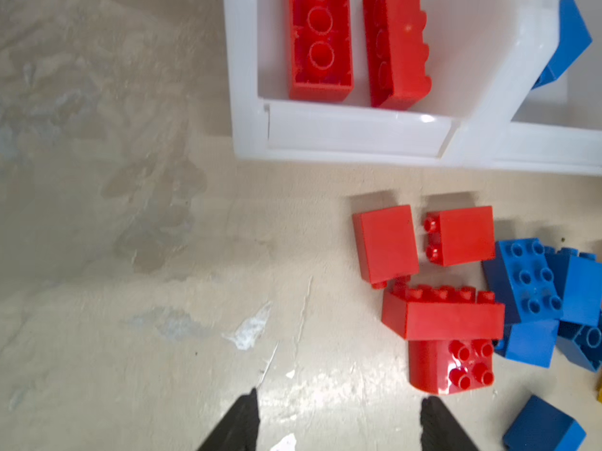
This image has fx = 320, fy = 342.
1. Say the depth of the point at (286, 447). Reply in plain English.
188 mm or so.
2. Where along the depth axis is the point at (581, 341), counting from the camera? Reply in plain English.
Roughly 197 mm.
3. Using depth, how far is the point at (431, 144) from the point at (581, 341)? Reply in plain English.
It's about 174 mm.
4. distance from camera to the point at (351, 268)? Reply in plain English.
The depth is 194 mm.
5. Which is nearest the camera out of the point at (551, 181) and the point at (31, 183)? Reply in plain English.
The point at (31, 183) is closest.
